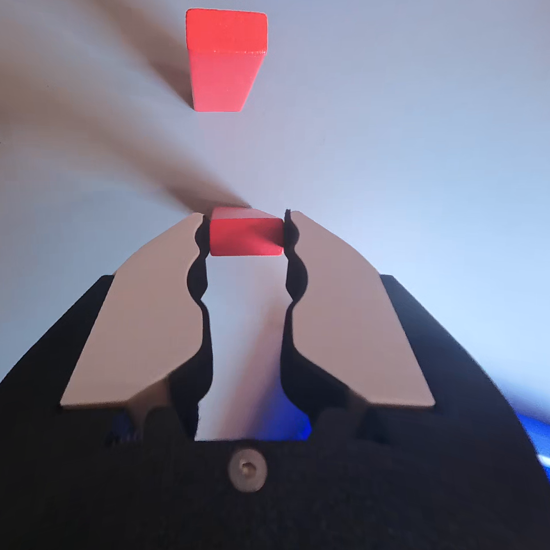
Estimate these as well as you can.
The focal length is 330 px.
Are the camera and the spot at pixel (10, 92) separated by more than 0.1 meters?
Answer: yes
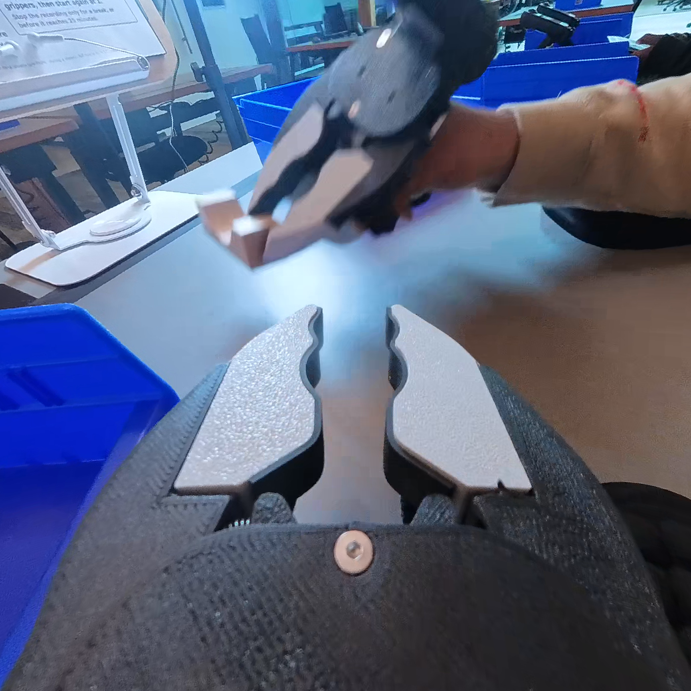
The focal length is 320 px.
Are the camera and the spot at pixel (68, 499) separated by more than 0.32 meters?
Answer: no
